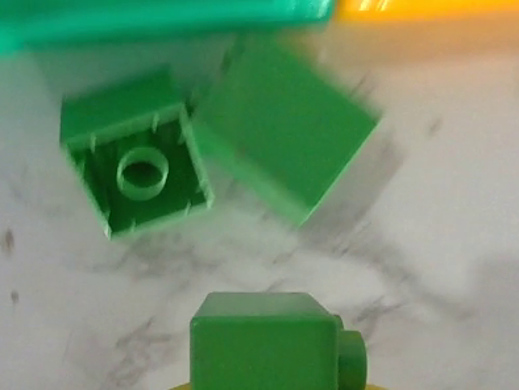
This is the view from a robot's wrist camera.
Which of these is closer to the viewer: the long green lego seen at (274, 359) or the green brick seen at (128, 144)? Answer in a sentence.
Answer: Between the long green lego seen at (274, 359) and the green brick seen at (128, 144), the one closer to the camera is the long green lego.
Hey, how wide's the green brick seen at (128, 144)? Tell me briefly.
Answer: The green brick seen at (128, 144) measures 3.0 cm across.
